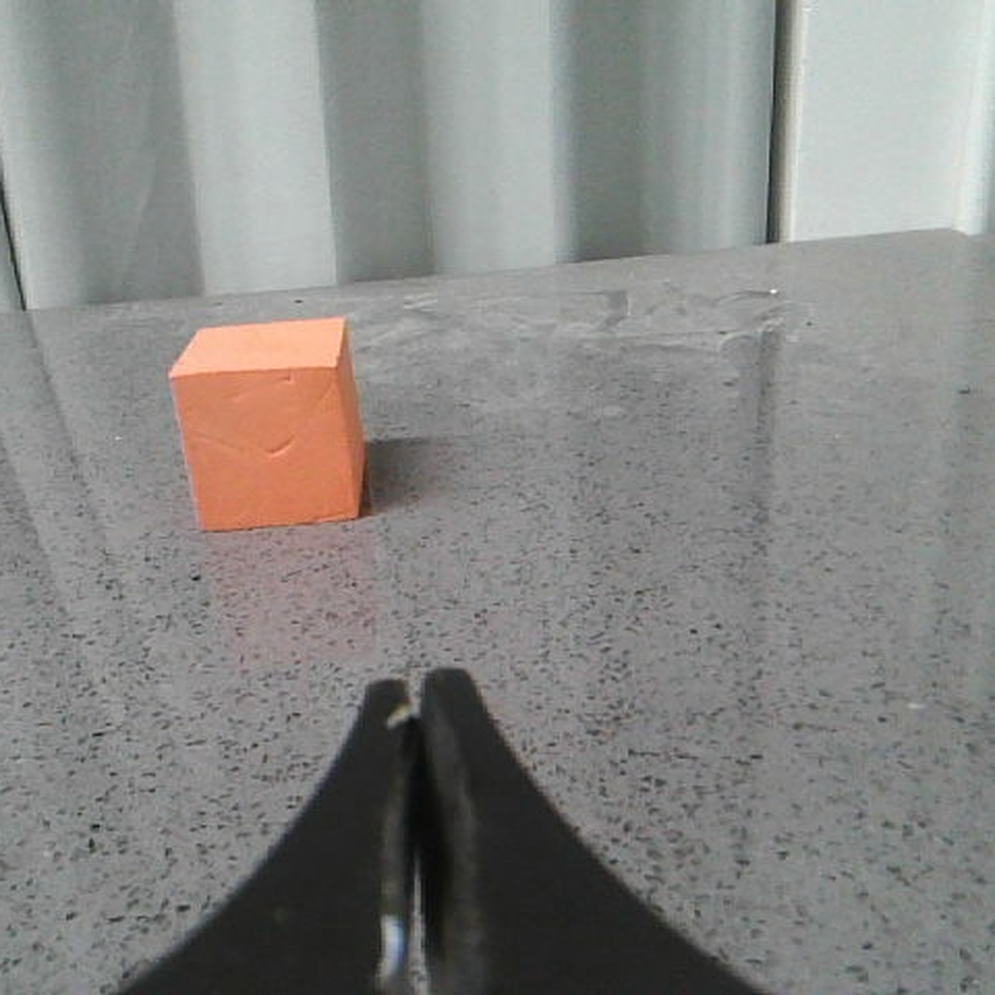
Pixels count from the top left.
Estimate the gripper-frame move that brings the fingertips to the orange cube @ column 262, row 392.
Left by 2.3 inches; down by 1.1 inches; forward by 9.8 inches
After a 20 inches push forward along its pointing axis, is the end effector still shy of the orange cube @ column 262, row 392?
No
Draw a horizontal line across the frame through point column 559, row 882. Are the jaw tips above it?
Yes
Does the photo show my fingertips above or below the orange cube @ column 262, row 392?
Below
